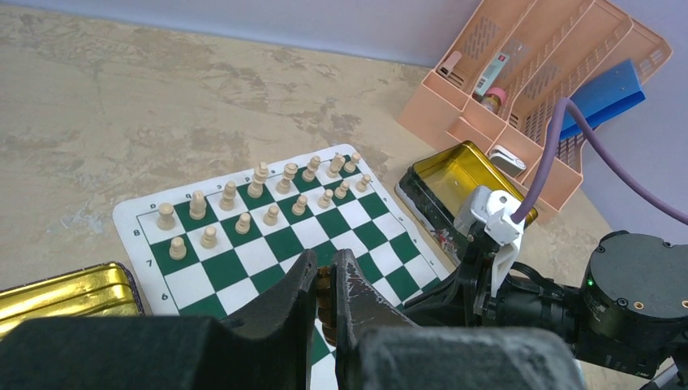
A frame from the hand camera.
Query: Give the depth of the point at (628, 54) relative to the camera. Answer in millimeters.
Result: 666 millimeters.
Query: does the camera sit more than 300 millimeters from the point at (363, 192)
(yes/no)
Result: Yes.
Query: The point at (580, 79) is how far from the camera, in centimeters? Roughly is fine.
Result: About 67 centimeters from the camera.
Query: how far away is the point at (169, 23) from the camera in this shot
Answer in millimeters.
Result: Around 557 millimeters.
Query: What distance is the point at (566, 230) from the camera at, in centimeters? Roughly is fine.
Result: The point at (566, 230) sits about 65 centimeters away.
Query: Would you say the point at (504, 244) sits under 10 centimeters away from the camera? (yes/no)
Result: No.
